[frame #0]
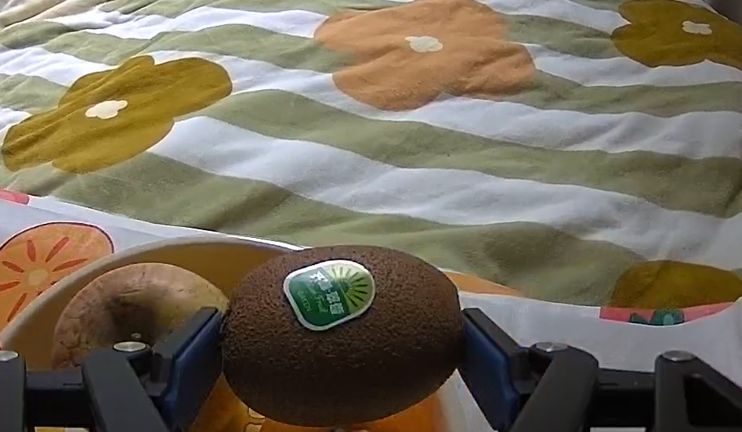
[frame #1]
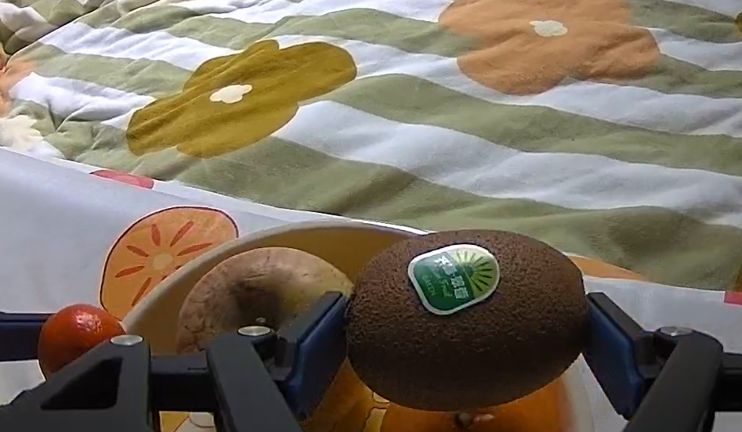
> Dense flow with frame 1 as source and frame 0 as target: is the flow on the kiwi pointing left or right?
Left.
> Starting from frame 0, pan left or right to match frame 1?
Left.
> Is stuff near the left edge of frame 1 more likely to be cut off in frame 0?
Yes.
